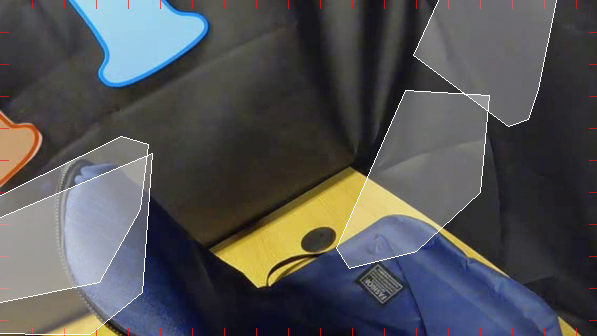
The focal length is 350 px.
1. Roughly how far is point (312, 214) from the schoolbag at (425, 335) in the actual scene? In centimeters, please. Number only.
35.1
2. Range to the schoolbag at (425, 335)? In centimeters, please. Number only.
23.6
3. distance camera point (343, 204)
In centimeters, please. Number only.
56.7
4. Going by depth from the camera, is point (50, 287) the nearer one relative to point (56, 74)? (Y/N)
N
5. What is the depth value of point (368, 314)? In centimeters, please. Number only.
27.4
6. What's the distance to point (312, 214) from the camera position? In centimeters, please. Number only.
57.0
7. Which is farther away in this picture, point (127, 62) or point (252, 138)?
point (252, 138)
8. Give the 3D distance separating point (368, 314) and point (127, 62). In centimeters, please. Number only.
43.3
